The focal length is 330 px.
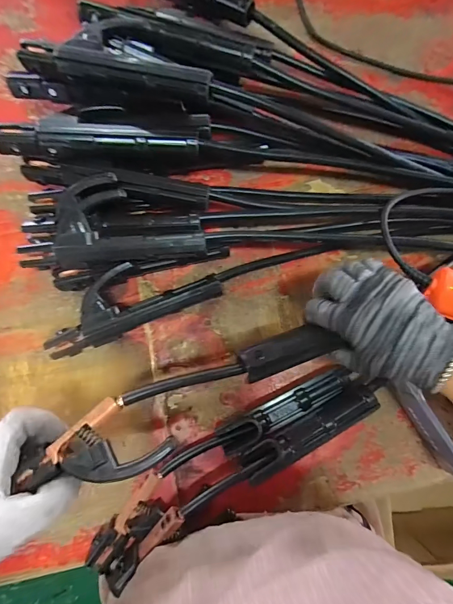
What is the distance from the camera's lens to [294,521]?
0.282 metres

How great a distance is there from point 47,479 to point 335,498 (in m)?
0.291

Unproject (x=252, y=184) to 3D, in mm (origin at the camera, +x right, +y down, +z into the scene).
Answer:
(34, -151, 426)

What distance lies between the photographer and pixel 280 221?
0.410 m

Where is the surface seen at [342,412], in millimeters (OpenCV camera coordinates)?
(119, 114, 342)

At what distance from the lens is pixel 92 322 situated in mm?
355

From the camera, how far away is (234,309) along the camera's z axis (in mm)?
396

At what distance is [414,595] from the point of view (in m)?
0.177

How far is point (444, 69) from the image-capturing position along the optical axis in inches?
18.17

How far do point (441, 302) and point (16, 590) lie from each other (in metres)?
1.447

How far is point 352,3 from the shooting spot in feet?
1.569

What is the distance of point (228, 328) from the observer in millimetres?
389

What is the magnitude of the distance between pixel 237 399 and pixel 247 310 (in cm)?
10.4

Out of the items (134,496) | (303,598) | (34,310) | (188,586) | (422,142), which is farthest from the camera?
(422,142)

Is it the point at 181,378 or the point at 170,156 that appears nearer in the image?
the point at 181,378

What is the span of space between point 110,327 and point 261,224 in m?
0.217

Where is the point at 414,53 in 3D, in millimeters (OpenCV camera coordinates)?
(262, -347, 464)

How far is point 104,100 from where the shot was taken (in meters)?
0.360

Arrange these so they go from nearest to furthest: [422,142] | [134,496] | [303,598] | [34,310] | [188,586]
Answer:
[303,598] < [188,586] < [134,496] < [34,310] < [422,142]

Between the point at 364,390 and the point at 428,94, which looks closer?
the point at 364,390

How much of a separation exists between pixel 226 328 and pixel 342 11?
1.590 feet

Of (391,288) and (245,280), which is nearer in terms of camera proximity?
(391,288)

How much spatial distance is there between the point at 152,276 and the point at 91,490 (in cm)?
24.2
